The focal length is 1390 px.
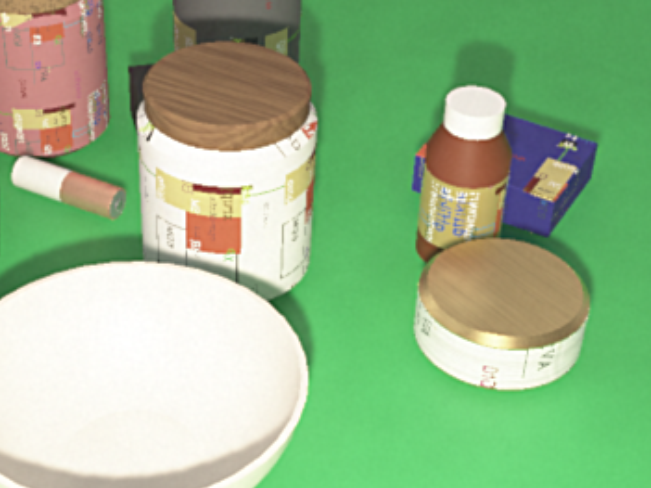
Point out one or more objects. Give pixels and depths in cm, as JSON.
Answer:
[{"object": "bowl", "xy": [125, 398], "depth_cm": 65.3}, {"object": "battery", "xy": [69, 188], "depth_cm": 76.9}]

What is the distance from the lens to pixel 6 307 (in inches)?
24.69

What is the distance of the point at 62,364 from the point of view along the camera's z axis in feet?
2.128

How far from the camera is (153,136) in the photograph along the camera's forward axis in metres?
0.670

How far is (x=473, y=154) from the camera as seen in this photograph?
2.322ft

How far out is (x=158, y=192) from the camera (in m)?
0.681

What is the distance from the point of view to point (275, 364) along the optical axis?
62.8 centimetres

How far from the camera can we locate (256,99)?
668 millimetres
